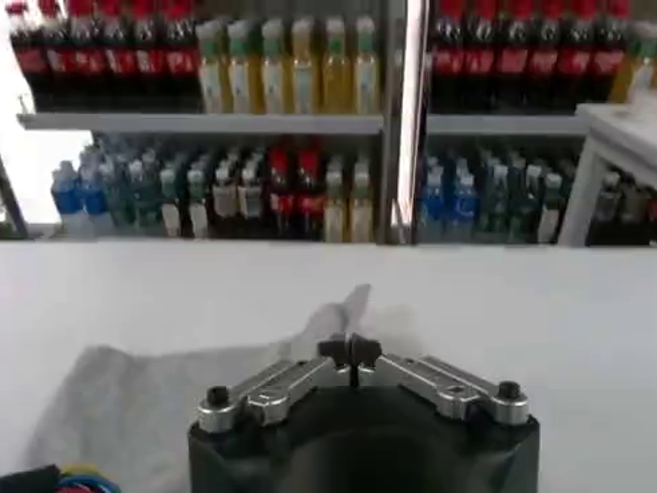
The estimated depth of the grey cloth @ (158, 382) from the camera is 234 mm.
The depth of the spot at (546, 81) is 1001 mm.
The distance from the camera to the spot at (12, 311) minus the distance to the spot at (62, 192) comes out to -895 mm.
